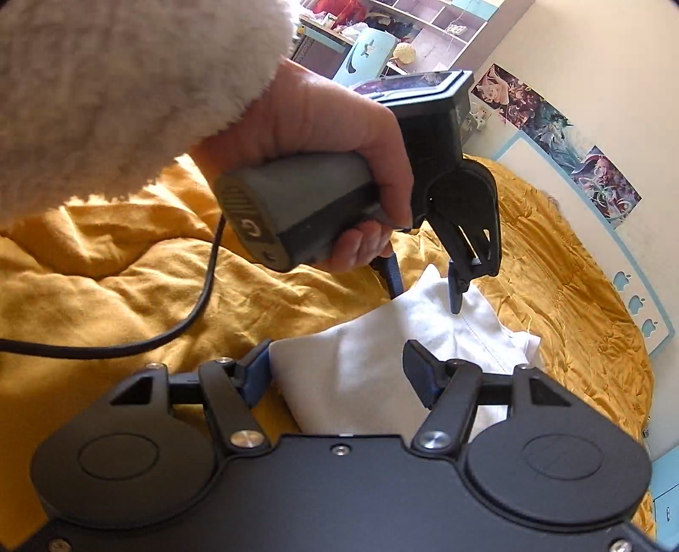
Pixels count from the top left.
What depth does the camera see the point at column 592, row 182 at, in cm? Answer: Approximately 136.5 cm.
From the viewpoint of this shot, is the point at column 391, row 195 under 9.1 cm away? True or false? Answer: False.
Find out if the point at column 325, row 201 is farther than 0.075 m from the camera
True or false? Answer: True.
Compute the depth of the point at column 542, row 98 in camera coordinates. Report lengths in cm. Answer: Approximately 146.7 cm.
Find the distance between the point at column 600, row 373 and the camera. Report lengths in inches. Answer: Approximately 29.6 in.
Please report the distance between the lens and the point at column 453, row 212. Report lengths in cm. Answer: Approximately 20.8 cm.
